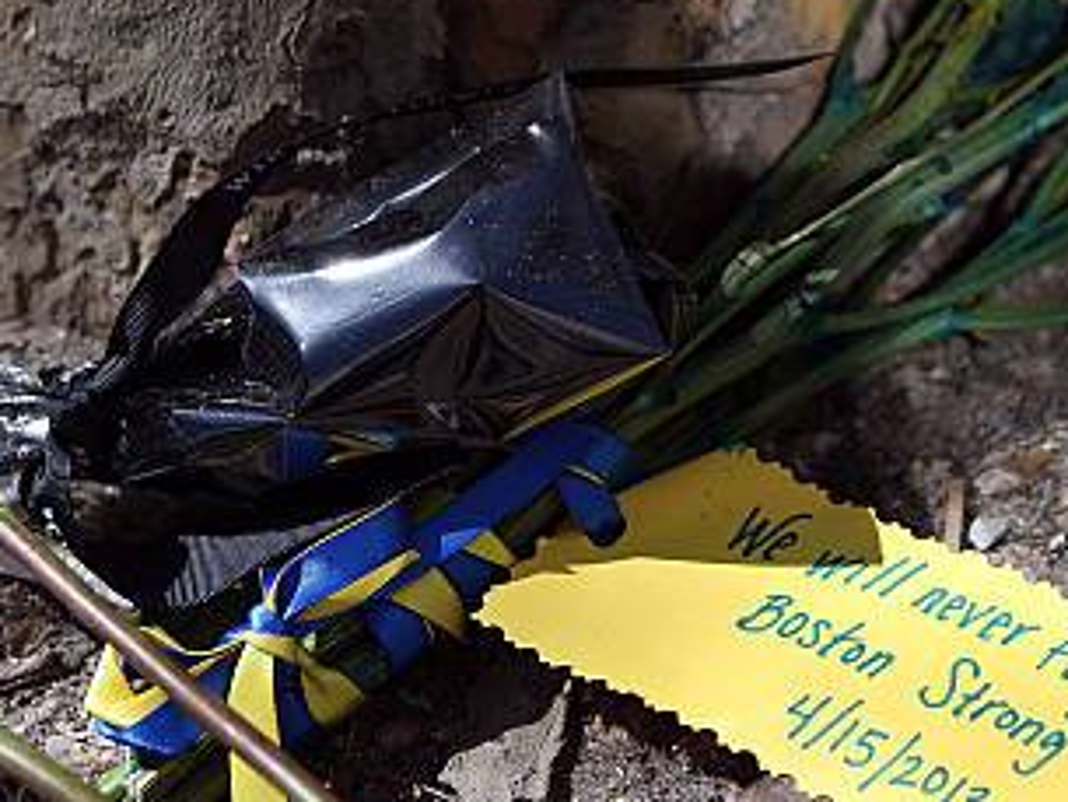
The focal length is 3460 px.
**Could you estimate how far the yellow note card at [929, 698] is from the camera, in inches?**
About 26.0 in.

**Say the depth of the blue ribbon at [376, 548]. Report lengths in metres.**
0.658 m.

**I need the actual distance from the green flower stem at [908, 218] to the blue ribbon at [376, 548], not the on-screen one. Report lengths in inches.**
~5.4 in

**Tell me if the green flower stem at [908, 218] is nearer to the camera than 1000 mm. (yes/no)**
Yes.

